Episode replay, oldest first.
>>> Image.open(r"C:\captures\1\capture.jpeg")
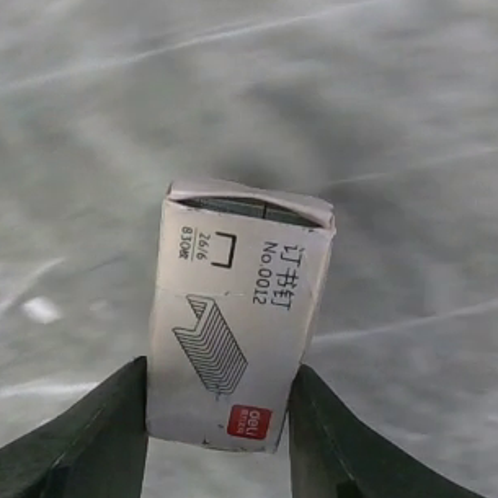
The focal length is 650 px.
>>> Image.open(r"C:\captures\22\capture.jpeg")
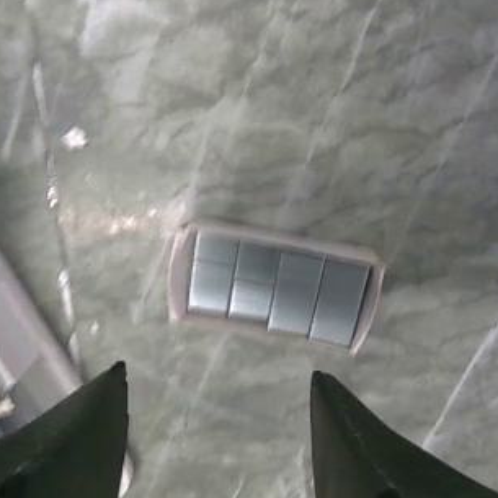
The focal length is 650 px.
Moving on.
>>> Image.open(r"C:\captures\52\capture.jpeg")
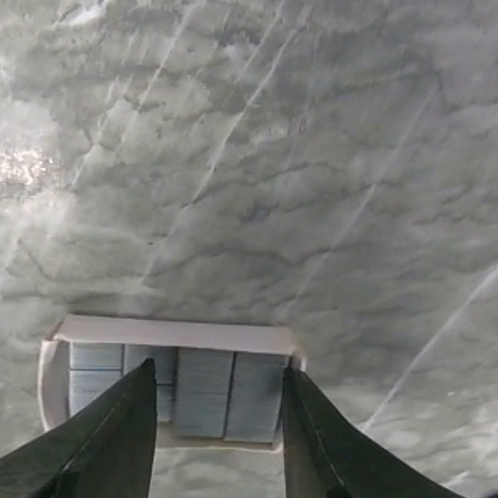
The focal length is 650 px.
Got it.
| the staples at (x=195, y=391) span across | 13 mm |
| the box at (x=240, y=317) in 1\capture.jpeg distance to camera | 126 mm |
